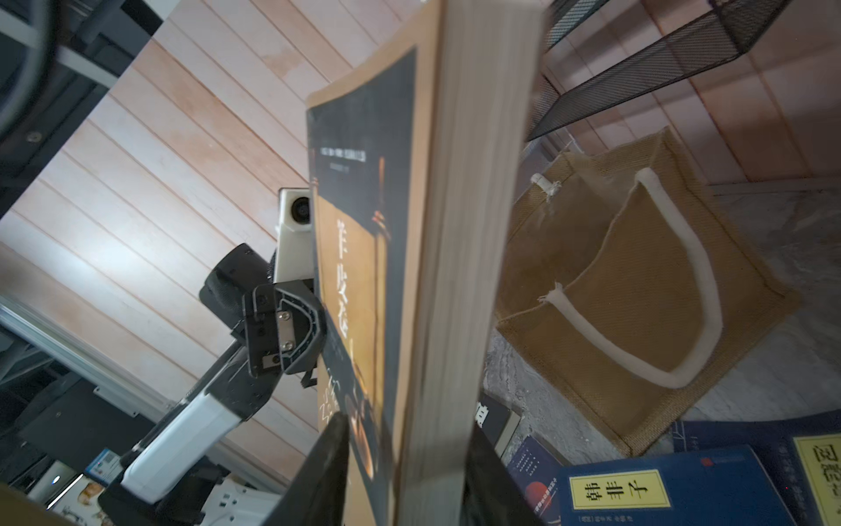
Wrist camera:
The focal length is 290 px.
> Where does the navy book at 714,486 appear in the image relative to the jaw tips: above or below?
below
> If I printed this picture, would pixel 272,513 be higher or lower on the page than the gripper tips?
lower
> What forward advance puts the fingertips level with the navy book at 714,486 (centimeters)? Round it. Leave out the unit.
9
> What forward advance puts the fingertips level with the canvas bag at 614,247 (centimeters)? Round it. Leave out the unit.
20
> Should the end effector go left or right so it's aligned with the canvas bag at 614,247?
right
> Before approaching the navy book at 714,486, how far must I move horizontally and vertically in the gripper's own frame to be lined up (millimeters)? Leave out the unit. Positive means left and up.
(-280, -204)
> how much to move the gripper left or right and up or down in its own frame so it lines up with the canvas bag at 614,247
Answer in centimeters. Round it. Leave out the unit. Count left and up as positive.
(-20, -3)
